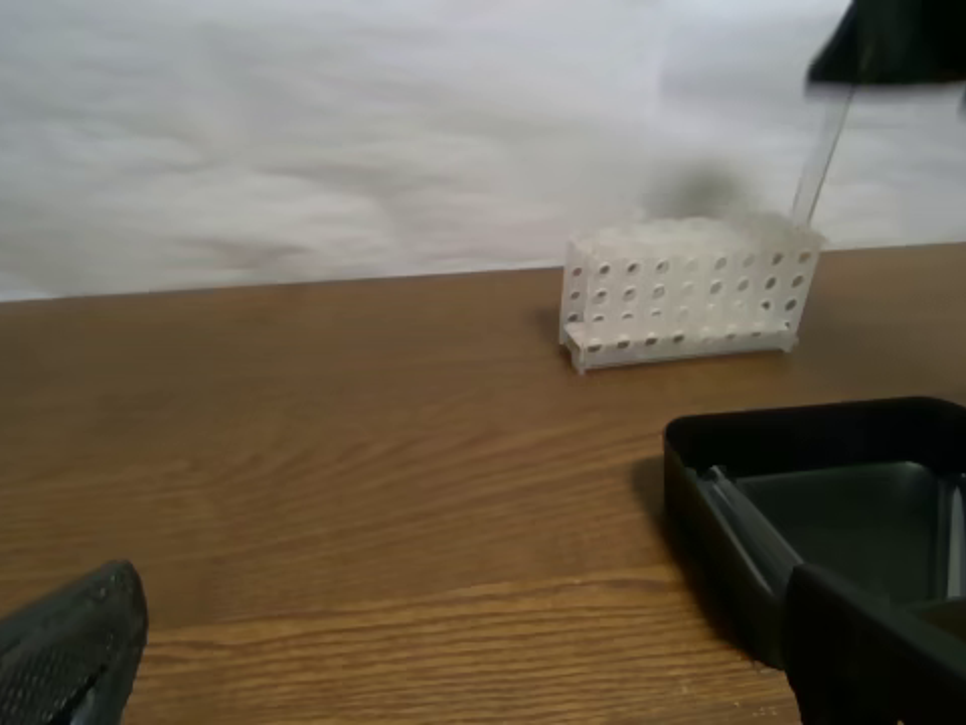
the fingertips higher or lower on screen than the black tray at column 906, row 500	Lower.
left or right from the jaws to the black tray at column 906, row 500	Right.
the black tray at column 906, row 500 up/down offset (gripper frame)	Down by 0.155 m.
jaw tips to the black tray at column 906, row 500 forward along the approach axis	0.233 m.
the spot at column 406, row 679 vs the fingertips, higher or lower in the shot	Lower.
